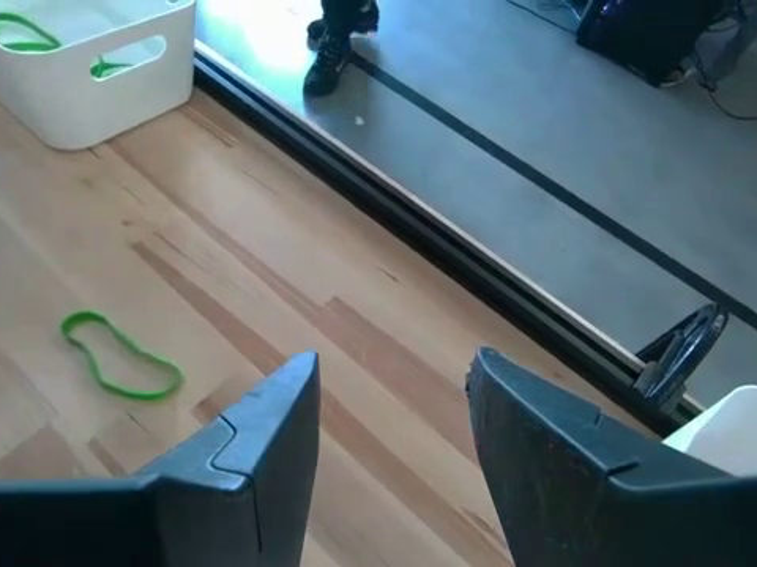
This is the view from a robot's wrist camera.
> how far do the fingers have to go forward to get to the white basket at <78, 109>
260 millimetres
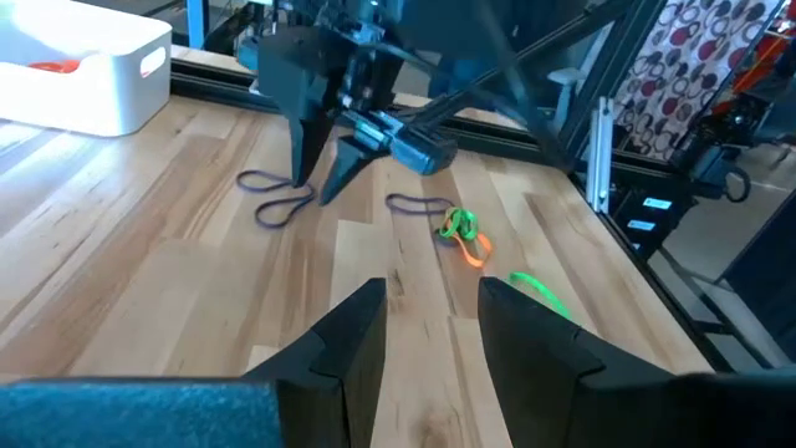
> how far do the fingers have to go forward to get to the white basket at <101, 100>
282 millimetres
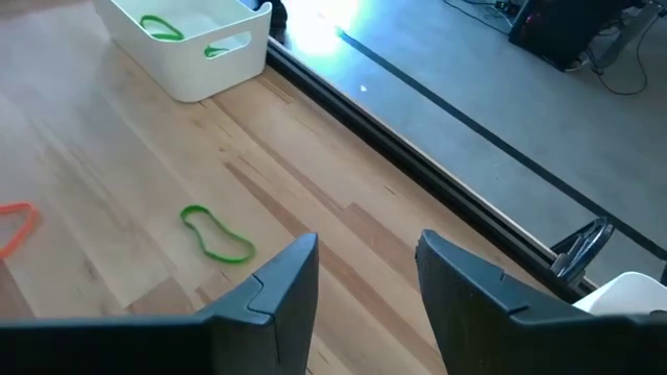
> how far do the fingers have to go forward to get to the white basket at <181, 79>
269 millimetres
